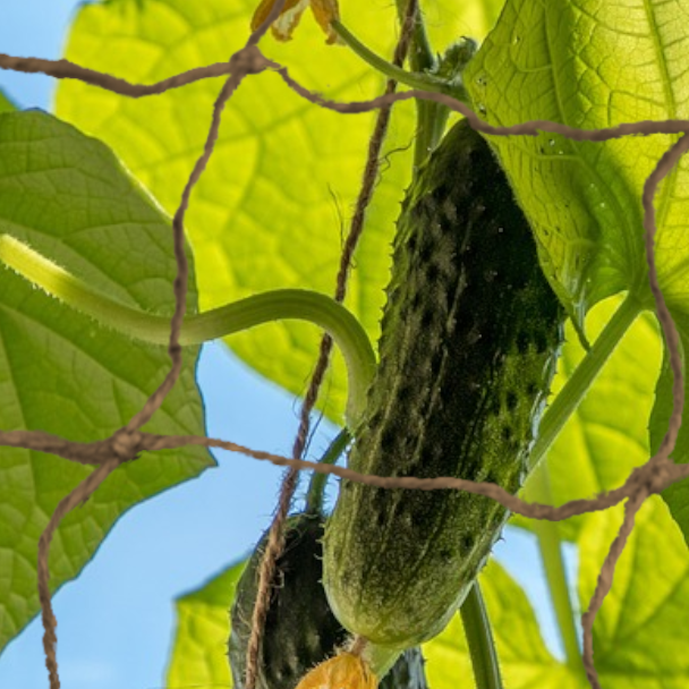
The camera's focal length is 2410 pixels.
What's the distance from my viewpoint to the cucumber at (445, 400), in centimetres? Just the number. 53.8
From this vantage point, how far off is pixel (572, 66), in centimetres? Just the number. 55.3
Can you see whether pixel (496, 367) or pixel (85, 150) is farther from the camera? pixel (85, 150)
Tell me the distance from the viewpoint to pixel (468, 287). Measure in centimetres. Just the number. 54.3
